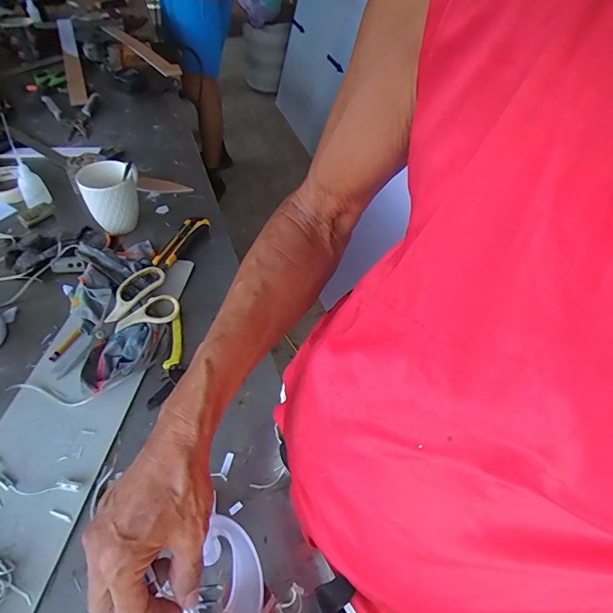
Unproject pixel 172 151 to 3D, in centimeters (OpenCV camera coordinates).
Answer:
(-30.3, -35.2, 92.5)

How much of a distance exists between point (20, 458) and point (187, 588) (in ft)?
0.917

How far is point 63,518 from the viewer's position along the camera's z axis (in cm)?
42.6

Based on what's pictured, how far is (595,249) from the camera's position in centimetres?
15.6

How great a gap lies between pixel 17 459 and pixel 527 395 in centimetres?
51.2

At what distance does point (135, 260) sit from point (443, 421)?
551 millimetres

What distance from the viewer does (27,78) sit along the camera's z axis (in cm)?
103.5

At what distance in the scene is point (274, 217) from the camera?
38.7cm

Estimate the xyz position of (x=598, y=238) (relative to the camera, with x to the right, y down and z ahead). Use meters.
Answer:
(0.110, -0.025, 0.154)

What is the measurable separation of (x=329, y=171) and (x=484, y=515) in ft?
0.850

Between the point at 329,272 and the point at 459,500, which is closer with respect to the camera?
the point at 459,500

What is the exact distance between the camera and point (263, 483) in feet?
1.527

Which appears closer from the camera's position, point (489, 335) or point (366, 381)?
point (489, 335)

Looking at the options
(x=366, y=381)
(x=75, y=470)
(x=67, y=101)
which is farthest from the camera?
(x=67, y=101)

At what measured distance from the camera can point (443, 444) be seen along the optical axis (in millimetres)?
229

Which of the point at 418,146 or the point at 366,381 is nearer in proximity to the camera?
the point at 418,146

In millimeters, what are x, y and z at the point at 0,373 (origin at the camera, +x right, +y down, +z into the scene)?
(-401, 87, 541)

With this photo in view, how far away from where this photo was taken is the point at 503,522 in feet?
0.752

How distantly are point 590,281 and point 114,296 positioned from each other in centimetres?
56.6

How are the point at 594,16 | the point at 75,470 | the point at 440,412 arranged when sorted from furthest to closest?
1. the point at 75,470
2. the point at 440,412
3. the point at 594,16

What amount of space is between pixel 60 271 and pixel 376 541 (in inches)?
23.58

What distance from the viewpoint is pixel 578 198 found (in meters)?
0.156

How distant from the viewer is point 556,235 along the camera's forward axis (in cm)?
16.8
